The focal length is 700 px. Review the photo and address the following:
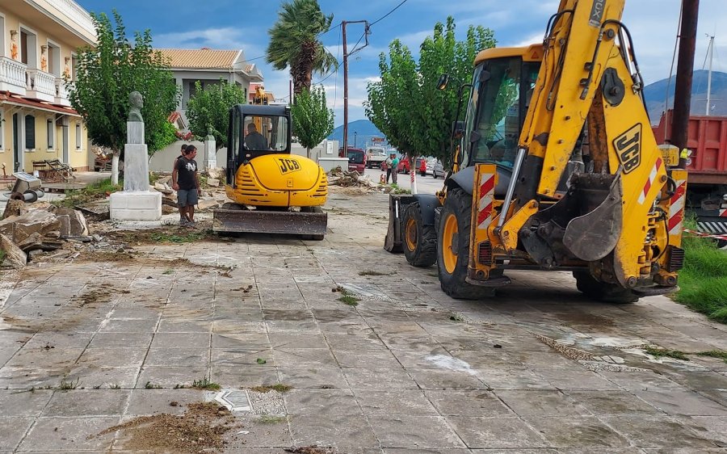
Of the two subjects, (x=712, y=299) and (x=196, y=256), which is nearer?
(x=712, y=299)

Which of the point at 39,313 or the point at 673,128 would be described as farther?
the point at 673,128

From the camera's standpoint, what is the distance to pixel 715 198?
52.5 feet

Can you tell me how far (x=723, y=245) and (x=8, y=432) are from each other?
42.5 ft

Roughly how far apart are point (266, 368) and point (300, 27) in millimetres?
40090

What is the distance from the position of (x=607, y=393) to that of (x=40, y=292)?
19.5ft

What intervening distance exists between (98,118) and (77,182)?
4.92 m

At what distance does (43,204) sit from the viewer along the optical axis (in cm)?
1423

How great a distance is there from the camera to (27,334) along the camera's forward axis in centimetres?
606

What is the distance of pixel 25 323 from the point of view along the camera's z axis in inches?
252

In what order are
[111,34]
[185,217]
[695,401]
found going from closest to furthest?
[695,401], [185,217], [111,34]

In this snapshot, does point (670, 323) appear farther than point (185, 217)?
No

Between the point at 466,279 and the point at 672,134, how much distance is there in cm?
646

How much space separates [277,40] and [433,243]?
3654cm

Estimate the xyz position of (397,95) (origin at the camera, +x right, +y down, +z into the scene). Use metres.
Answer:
(0.96, -3.77, 20.23)

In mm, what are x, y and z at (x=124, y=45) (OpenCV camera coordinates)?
(-7225, -5489, 21312)

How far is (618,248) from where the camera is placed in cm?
704

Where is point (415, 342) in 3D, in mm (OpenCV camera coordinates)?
(465, 1027, 6285)

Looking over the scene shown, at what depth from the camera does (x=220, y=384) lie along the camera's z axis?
4.92m

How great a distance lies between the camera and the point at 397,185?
32.2 metres

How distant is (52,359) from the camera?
17.6 ft

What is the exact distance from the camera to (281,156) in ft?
42.4

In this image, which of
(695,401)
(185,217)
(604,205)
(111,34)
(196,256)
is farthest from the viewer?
(111,34)
